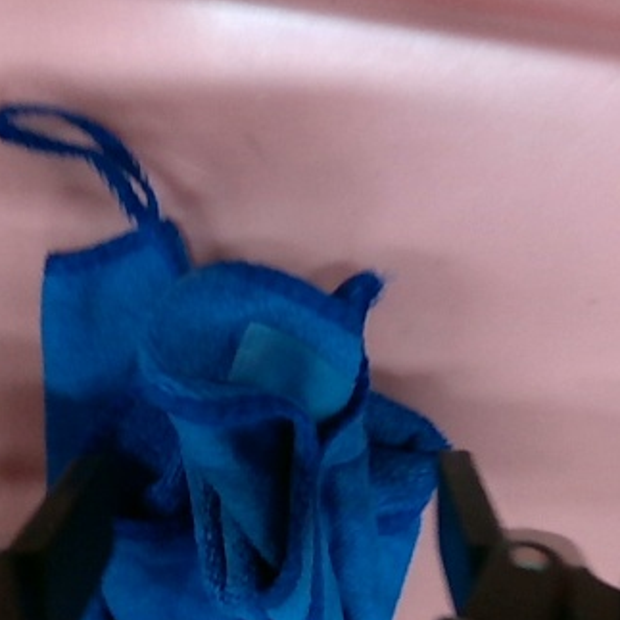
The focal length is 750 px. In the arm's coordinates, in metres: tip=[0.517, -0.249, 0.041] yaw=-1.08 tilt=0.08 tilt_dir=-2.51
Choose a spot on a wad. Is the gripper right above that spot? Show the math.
Wad: at (240, 381)
Where the gripper would land: (272, 480)
Error right in the picture ≈ -0.006 m
Error up in the picture ≈ 0.023 m
Picture right, in the arm's axes = (cos(yaw), sin(yaw)) = (cos(-1.08), sin(-1.08)) = (0.471, -0.882)
Picture up, in the arm's axes = (-sin(yaw), cos(yaw)) = (0.882, 0.471)
Move = error right · picture right + error up · picture up = -0.006 · (0.471, -0.882) + 0.023 · (0.882, 0.471) = (0.017, 0.016) m
New position = tip + move = (0.517, -0.249) + (0.017, 0.016) = (0.534, -0.233) m
Length of the move = √(0.017² + 0.016²) = 0.023 m
Lined up (within 0.02 m)? 0.023 ≥ 0.02, so no
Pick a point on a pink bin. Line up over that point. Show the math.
Pink bin: at (567, 246)
Where the gripper would land: (272, 480)
Error right in the picture ≈ 0.080 m
Error up in the picture ≈ 0.039 m
Picture right, in the arm's axes = (cos(yaw), sin(yaw)) = (cos(-1.08), sin(-1.08)) = (0.471, -0.882)
Picture up, in the arm's axes = (-sin(yaw), cos(yaw)) = (0.882, 0.471)
Move = error right · picture right + error up · picture up = 0.080 · (0.471, -0.882) + 0.039 · (0.882, 0.471) = (0.072, -0.052) m
New position = tip + move = (0.517, -0.249) + (0.072, -0.052) = (0.589, -0.301) m
Length of the move = √(0.072² + (-0.052)²) = 0.089 m
Lined up to begin with (within 0.02 m)? 0.089 ≥ 0.02, so no
